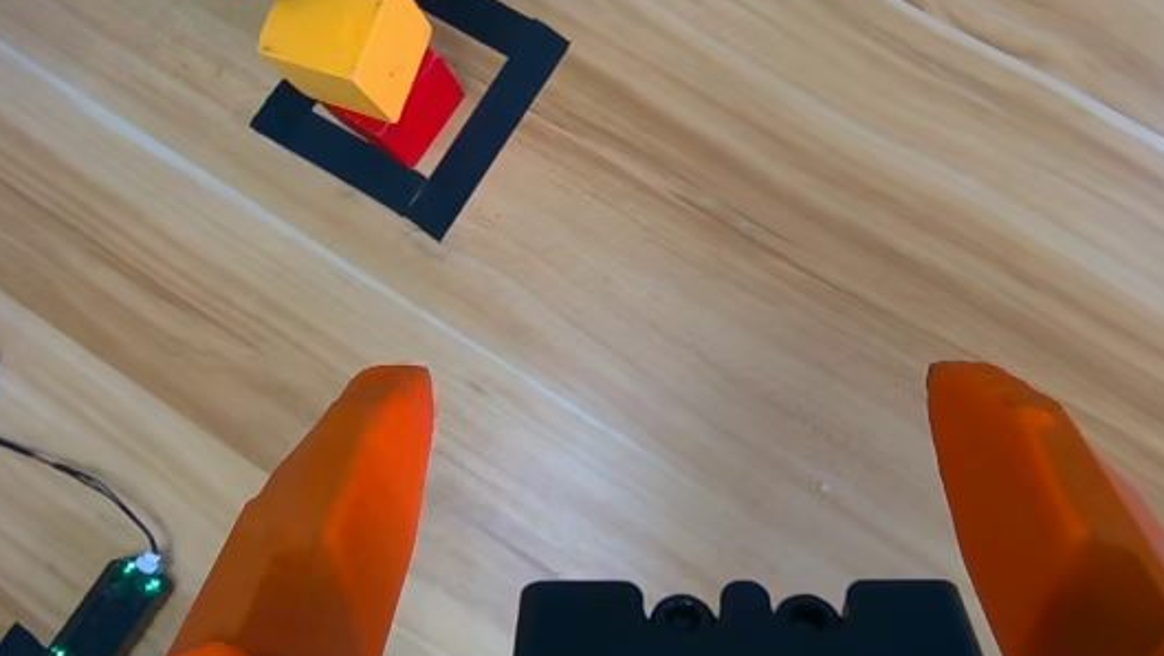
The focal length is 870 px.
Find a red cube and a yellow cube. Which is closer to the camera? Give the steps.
Red cube: pixel (434, 97), depth ≈ 34.7 cm
Yellow cube: pixel (346, 36), depth ≈ 28.9 cm
Comparison: 28.9 < 34.7
Answer: yellow cube
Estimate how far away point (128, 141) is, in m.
0.376
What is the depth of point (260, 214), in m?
0.368
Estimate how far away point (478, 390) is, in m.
0.354
